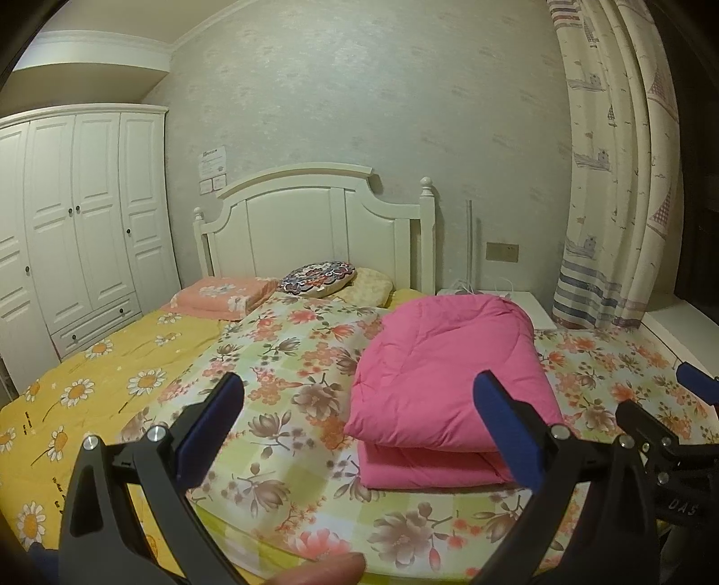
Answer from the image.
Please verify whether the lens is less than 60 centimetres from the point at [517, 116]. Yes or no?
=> No
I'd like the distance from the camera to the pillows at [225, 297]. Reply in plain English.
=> The pillows at [225, 297] appears at a camera distance of 131.4 centimetres.
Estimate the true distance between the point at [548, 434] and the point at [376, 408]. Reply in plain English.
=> The actual distance between the point at [548, 434] and the point at [376, 408] is close to 25.0 centimetres.
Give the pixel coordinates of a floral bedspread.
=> [287, 360]
